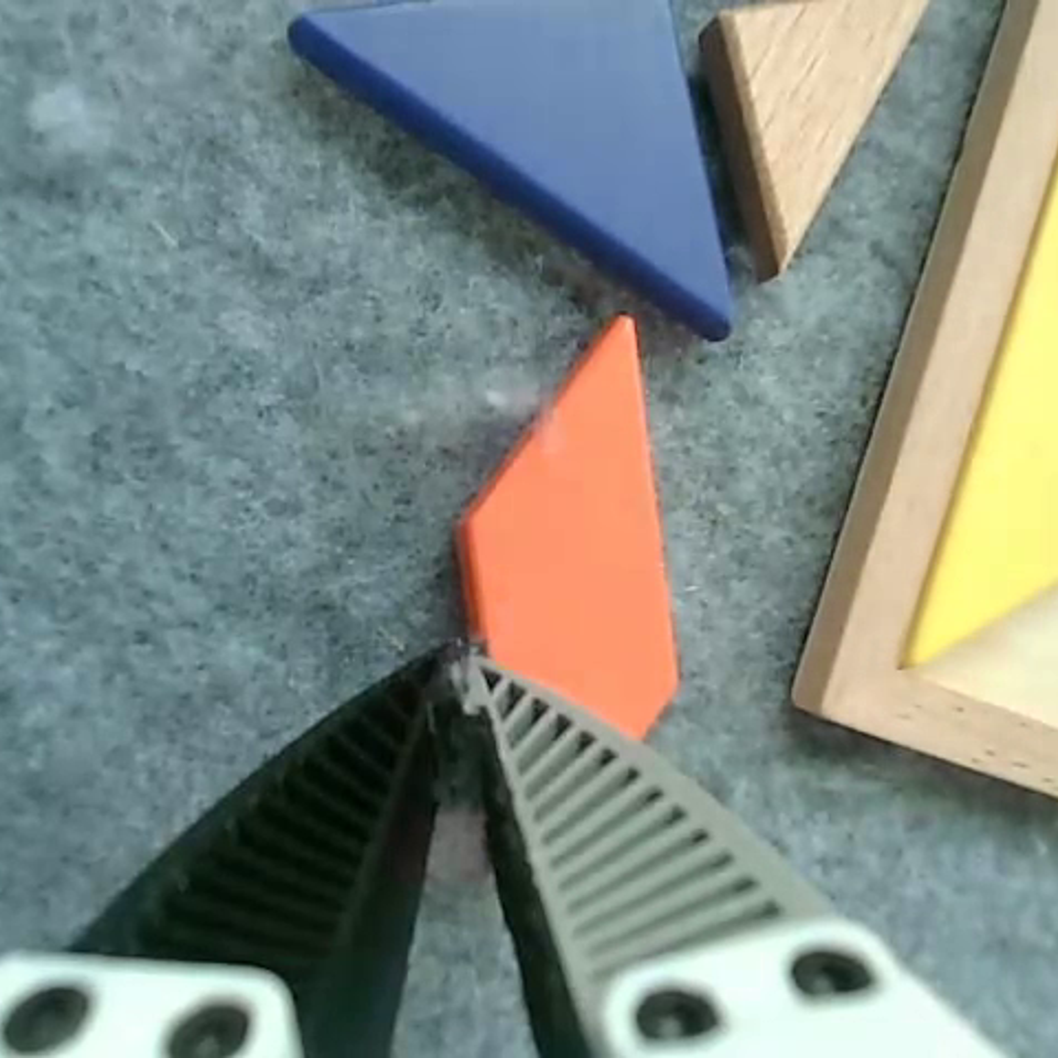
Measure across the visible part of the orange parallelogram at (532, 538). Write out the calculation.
Real span ≈ 2.6 cm
Edges: (457, 547), (660, 523)
Apparent span = √((660 - 457)² + (547 - 523)²) = 204 px
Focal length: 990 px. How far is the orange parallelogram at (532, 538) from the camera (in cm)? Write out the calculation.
Depth = focal length × real span / apparent span = 990 × 2.6 / 204 = 12.6 cm
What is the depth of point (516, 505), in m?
0.120
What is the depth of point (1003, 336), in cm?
13.6
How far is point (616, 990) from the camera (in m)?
0.074
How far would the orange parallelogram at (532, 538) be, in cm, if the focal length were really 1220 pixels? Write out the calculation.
Depth = focal length × real span / apparent span = 1220 × 2.6 / 204 = 15.5 cm
